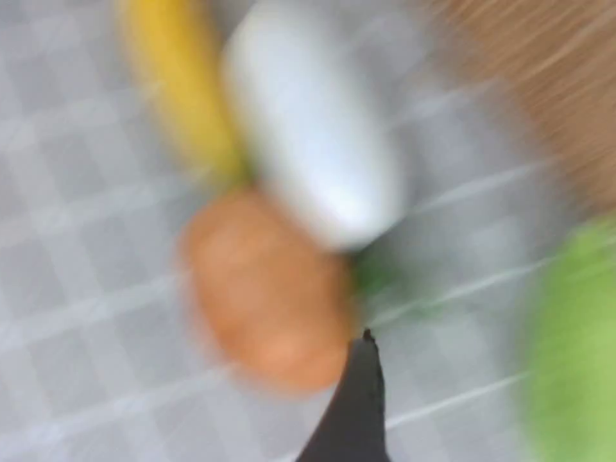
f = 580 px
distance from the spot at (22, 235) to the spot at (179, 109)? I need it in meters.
0.104
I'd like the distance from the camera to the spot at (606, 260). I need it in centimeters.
32.4
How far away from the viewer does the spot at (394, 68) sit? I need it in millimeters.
348
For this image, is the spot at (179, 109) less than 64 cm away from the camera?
yes
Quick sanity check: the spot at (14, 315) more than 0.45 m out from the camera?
no
